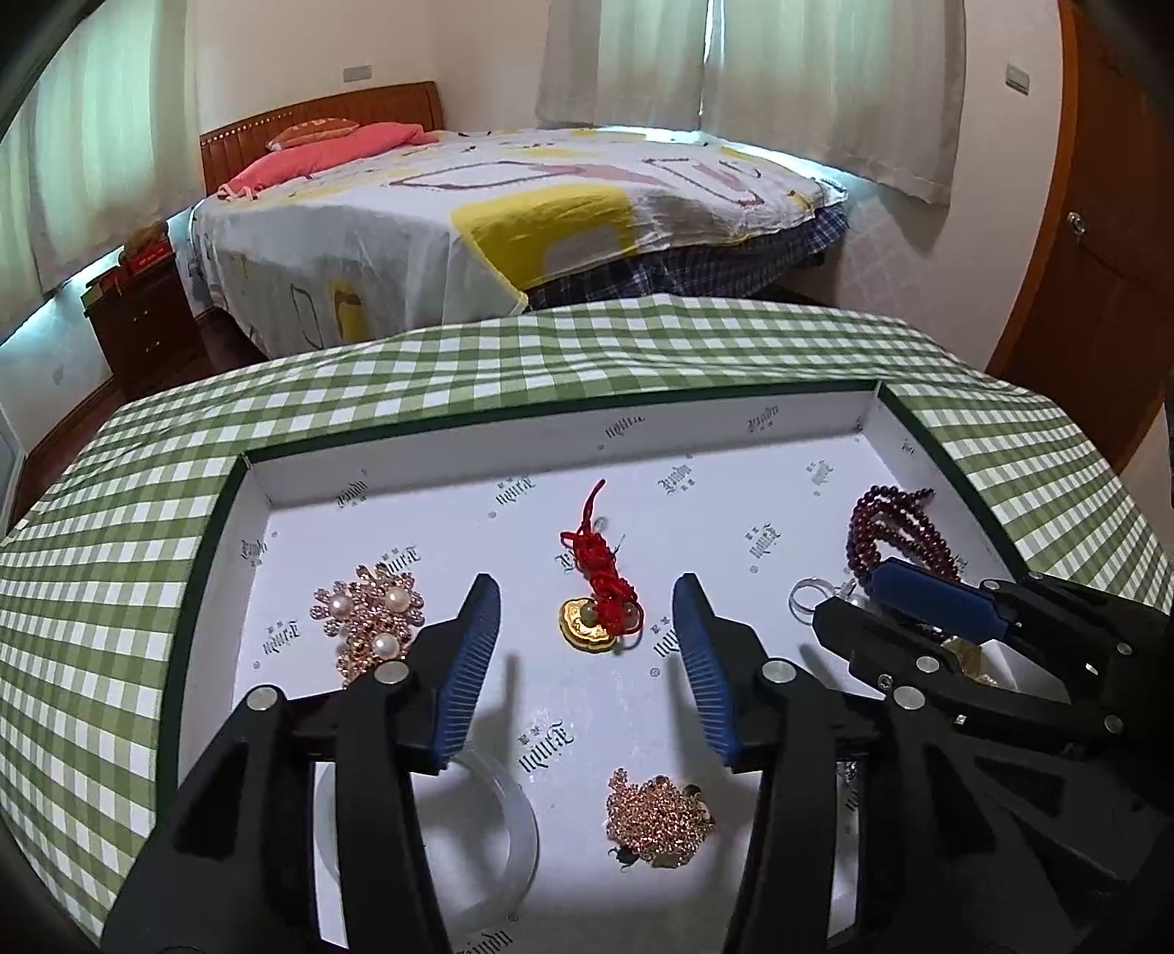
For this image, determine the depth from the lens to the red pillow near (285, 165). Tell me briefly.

About 1.158 m from the camera.

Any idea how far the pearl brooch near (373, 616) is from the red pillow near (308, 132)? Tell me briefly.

Around 2.175 m, point to point.

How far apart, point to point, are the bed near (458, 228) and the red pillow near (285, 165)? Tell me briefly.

Close to 1.705 m.

